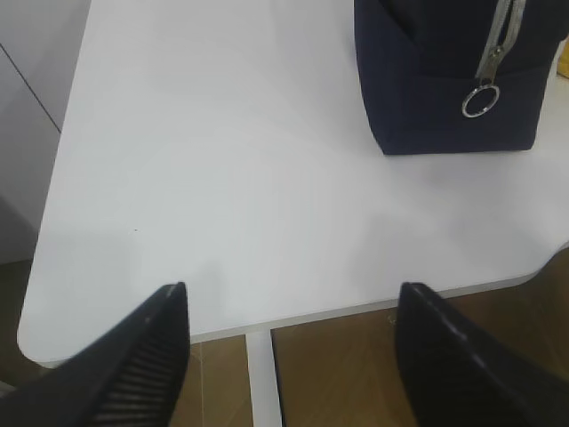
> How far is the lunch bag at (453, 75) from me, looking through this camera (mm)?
316
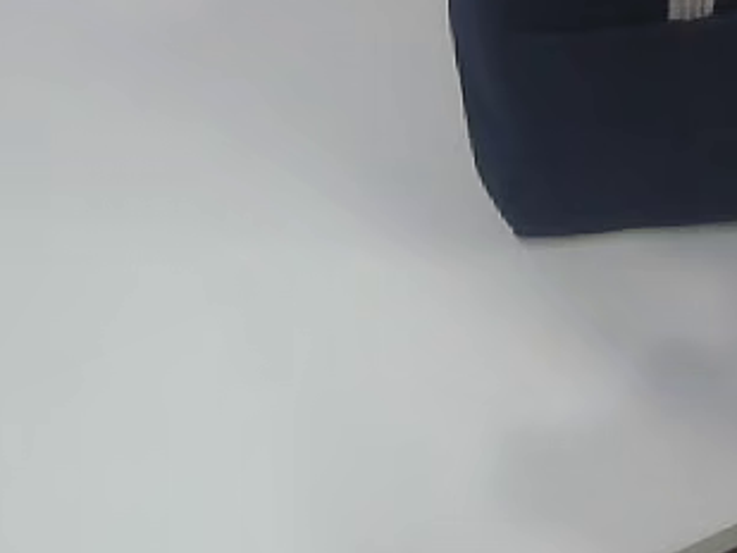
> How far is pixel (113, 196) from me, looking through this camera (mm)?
485
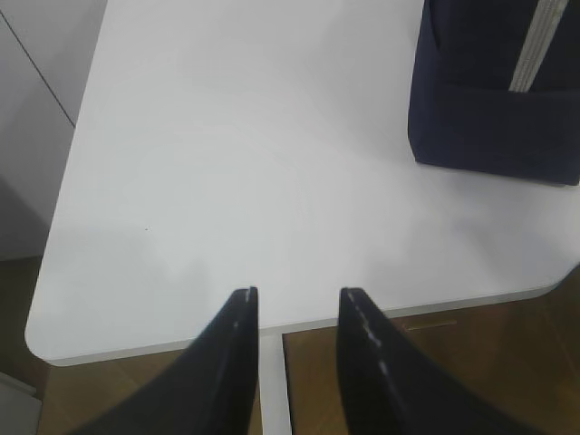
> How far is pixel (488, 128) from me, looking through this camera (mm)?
351
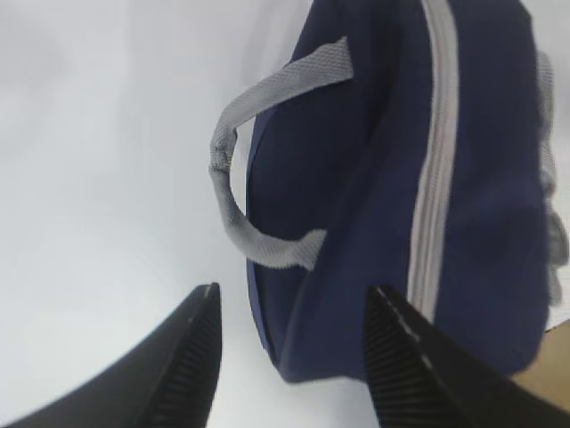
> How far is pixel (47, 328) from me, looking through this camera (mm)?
384
